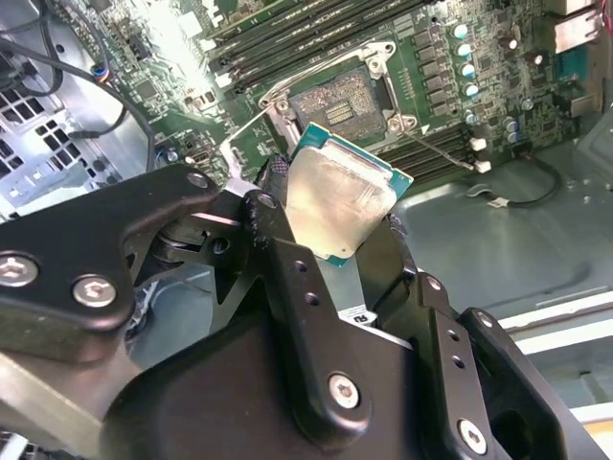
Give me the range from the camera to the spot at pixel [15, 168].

The spot at pixel [15, 168] sits about 250 mm away.

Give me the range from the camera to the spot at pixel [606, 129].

The spot at pixel [606, 129] sits about 225 mm away.

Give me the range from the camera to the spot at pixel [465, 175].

The spot at pixel [465, 175] sits about 307 mm away.

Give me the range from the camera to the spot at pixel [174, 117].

The spot at pixel [174, 117] sits about 285 mm away.

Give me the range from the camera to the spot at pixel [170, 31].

The spot at pixel [170, 31] sits about 251 mm away.

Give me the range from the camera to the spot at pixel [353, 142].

The spot at pixel [353, 142] sits about 290 mm away.

